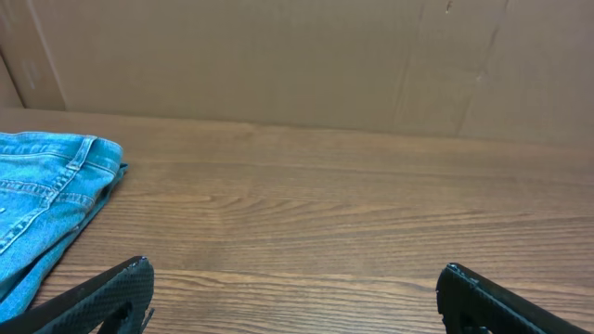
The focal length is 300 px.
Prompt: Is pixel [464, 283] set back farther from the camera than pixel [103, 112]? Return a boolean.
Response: False

